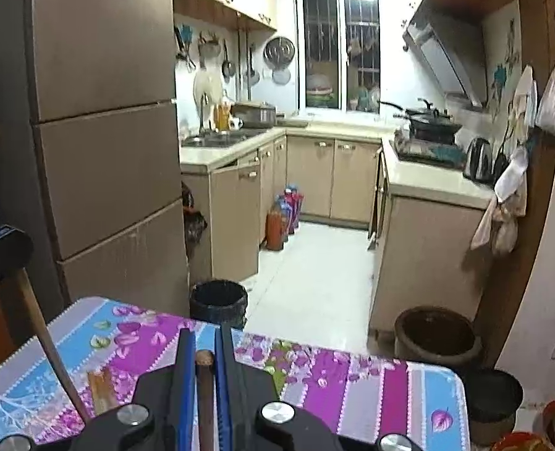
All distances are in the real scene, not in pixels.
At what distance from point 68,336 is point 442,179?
159.7cm

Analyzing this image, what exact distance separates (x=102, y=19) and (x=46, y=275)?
70.3 cm

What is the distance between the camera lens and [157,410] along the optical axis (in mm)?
77

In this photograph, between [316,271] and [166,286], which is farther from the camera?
[316,271]

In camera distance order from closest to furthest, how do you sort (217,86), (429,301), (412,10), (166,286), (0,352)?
(0,352), (166,286), (429,301), (412,10), (217,86)

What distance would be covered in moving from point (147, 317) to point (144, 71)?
72.9 centimetres

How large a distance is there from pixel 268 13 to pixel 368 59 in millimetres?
992

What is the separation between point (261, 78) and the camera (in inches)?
129.36

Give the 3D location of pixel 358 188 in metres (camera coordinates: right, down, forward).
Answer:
(0.653, -0.301, 3.000)

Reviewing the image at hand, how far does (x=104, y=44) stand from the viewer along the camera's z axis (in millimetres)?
830

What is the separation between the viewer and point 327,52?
10.582 feet

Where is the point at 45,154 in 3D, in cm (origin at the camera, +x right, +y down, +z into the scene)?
(-51.4, -17.0, 73.0)

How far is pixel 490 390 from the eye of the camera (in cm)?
122.3

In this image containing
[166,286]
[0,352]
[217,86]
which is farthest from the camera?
[217,86]

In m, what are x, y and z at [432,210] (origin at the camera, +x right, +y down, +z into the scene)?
(0.640, -0.068, 1.462)

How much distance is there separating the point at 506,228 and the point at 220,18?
2.30 metres

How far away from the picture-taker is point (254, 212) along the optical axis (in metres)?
2.07

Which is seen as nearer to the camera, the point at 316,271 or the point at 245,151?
the point at 245,151

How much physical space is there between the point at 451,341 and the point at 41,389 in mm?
1550

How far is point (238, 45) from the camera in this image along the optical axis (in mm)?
3126

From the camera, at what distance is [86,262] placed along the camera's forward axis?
89.6 cm

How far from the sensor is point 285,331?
1842 millimetres
